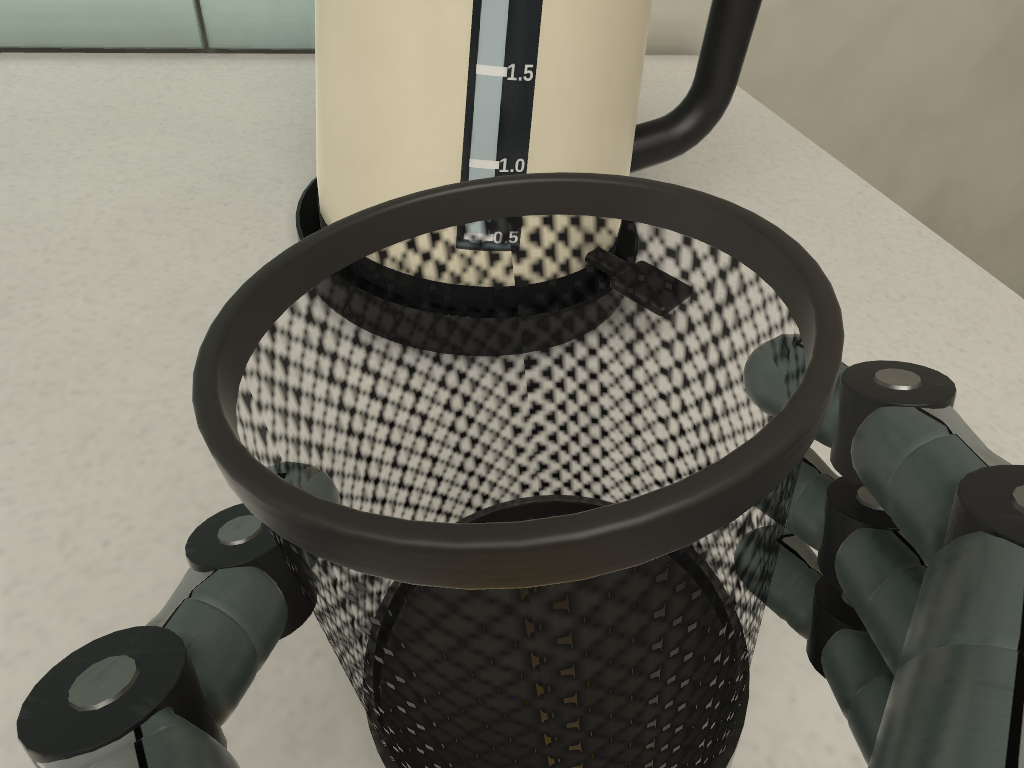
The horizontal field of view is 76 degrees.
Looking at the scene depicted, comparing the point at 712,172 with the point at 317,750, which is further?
the point at 712,172

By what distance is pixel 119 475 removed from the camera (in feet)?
0.787

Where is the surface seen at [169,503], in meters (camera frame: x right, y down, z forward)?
(-0.122, 0.042, 0.234)

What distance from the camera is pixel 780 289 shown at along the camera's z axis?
9.2 cm

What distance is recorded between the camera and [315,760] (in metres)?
0.182

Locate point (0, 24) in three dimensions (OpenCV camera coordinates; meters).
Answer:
(-0.363, -0.255, 0.468)

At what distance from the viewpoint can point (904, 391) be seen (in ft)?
0.281

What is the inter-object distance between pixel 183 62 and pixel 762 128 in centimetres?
46.2

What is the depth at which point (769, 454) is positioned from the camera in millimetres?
61

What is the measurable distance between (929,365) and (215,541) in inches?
13.97

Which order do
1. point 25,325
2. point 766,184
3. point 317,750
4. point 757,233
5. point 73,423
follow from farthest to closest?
point 766,184, point 25,325, point 73,423, point 317,750, point 757,233

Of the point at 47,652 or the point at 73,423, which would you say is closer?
the point at 47,652

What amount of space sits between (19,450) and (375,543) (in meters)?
0.250

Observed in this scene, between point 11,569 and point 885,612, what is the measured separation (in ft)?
0.804

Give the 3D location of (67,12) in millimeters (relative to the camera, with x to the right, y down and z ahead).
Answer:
(-320, -267, 474)

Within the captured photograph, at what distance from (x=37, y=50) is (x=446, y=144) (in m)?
0.435

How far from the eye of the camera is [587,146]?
0.876ft

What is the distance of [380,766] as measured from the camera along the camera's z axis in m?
0.183

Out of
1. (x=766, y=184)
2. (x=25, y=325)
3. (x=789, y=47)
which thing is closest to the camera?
(x=25, y=325)

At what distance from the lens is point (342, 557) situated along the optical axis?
0.205 feet

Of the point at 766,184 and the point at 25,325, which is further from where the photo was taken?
the point at 766,184

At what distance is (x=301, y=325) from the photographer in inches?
12.14

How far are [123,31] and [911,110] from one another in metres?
0.832
